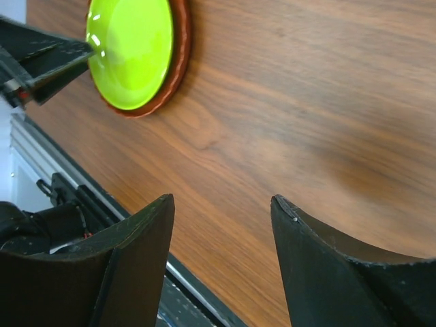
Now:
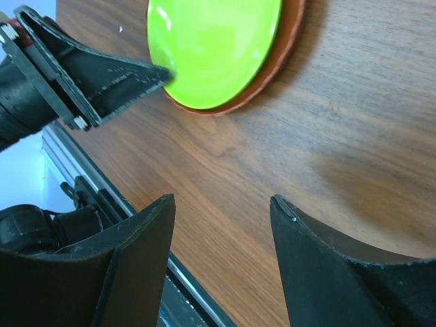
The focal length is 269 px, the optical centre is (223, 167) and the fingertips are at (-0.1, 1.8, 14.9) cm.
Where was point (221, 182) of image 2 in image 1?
[205, 173]
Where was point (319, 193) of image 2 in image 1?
[292, 178]
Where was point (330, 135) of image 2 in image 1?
[300, 129]
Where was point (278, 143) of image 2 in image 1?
[256, 136]
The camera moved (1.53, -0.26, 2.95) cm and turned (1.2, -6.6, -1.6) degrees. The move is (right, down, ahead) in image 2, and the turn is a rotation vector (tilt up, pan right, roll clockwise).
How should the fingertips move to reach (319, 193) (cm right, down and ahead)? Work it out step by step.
Match in image 1: (292, 178)
Lens distortion: small
With the camera's turn undone = (292, 178) rotated by (-1.2, 6.6, 1.6) degrees = (326, 187)
Disparity in x = 326 - 319 = 7 px, too small to triangulate
Estimated depth ≈ 19.7 cm
Right of the camera = (x - centre x) × depth / focal length = (319 - 223) × 19.7 / 269 = 7.0 cm
Down from the camera = (y - centre y) × depth / focal length = (193 - 167) × 19.7 / 269 = 1.9 cm
From the fingertips = (right, down, depth) - fingertips = (7.0, 1.9, 19.7) - (-0.1, 1.8, 14.9) = (7.1, 0.1, 4.8) cm
Would closing now pinch that exact spot? no
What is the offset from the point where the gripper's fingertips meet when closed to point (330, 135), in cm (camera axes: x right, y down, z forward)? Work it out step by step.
Match in image 1: (300, 129)
Lens distortion: small
With the camera's turn undone = (300, 129) rotated by (-1.2, 6.6, 1.6) degrees = (336, 136)
Disparity in x = 336 - 330 = 6 px, too small to triangulate
Estimated depth ≈ 18.5 cm
Right of the camera = (x - centre x) × depth / focal length = (330 - 223) × 18.5 / 269 = 7.4 cm
Down from the camera = (y - centre y) × depth / focal length = (135 - 167) × 18.5 / 269 = -2.2 cm
From the fingertips = (right, down, depth) - fingertips = (7.4, -2.2, 18.5) - (-0.1, 1.8, 14.9) = (7.5, -4.0, 3.6) cm
Would closing now pinch that exact spot? no
